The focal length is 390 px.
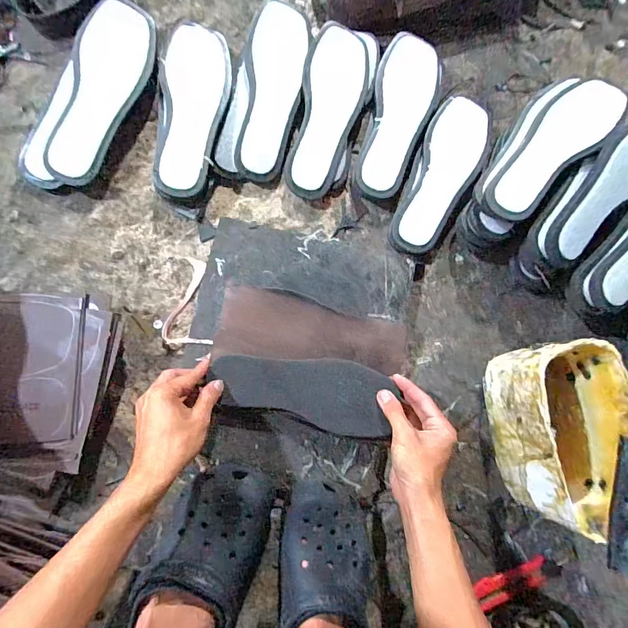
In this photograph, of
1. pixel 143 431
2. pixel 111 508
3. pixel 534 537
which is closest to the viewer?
pixel 111 508

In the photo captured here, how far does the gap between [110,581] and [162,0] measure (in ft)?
2.279

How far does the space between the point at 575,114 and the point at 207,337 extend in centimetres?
54.9

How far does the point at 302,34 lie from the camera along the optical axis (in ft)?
1.730

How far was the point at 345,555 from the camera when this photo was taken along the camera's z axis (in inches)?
17.84

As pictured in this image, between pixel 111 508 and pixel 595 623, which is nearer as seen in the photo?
pixel 111 508

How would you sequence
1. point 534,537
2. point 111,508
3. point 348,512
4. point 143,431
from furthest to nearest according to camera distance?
point 534,537 > point 348,512 > point 143,431 > point 111,508

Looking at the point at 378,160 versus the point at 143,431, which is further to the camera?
the point at 378,160

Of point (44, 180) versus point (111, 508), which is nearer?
point (111, 508)

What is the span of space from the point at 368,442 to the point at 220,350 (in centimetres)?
22.3

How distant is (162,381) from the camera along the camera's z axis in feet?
1.368

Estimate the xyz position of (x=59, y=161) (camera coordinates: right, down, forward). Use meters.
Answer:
(-0.312, -0.187, 0.477)

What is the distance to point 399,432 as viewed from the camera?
1.426 feet

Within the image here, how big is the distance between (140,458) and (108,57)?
477 mm

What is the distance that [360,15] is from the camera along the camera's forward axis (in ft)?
1.931

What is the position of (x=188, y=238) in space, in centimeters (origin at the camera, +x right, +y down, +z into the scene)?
(-16.8, -10.1, 52.2)

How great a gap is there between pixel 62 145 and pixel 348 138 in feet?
1.200

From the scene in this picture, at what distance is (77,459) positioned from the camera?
433 mm

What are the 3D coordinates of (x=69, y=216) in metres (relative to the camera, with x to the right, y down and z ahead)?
(-0.316, -0.126, 0.503)

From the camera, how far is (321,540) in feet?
1.474

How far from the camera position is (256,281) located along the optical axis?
0.514m

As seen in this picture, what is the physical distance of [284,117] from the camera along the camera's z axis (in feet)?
1.742

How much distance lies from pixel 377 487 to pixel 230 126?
51.5 cm
